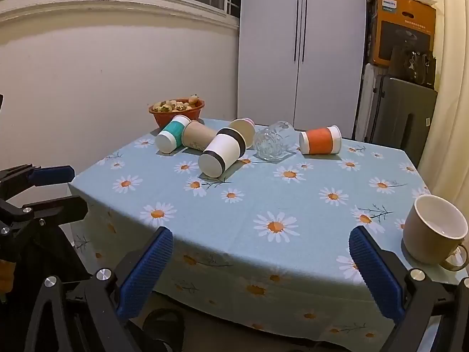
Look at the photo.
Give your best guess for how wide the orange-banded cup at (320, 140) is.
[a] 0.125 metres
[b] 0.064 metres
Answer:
b
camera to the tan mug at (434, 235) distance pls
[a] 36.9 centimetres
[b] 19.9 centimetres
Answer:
b
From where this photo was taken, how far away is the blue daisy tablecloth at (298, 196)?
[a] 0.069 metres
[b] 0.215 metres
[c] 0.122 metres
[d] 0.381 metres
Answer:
d
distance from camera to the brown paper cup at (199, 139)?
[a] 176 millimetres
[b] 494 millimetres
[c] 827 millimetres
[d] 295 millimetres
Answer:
b
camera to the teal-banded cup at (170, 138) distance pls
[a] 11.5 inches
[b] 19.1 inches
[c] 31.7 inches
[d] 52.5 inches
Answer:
b
